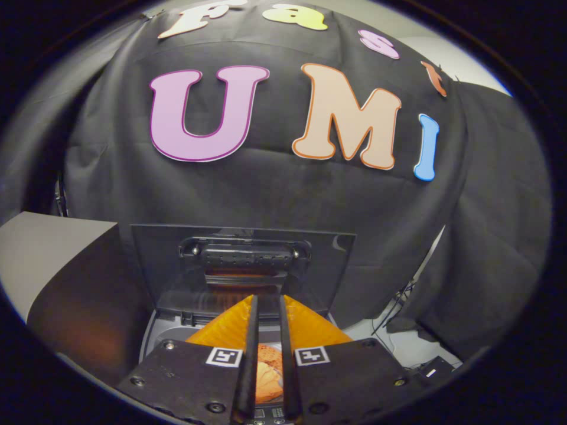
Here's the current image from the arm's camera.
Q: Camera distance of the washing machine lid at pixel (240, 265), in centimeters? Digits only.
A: 26.0
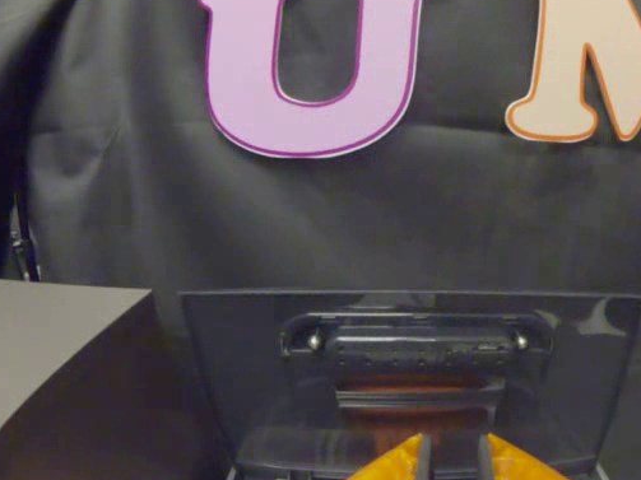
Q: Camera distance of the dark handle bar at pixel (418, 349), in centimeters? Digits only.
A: 26.4
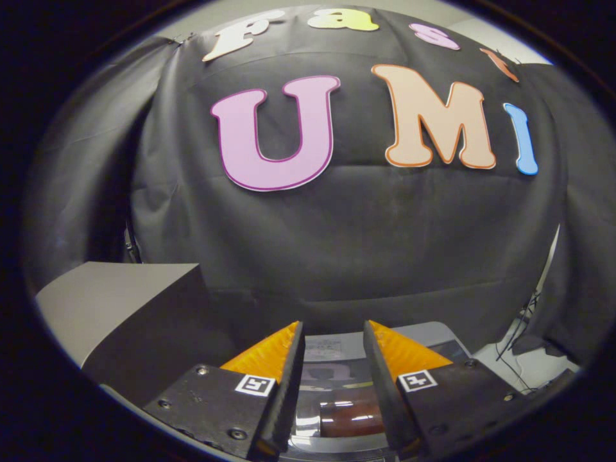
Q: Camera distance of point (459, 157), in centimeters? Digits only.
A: 40.6
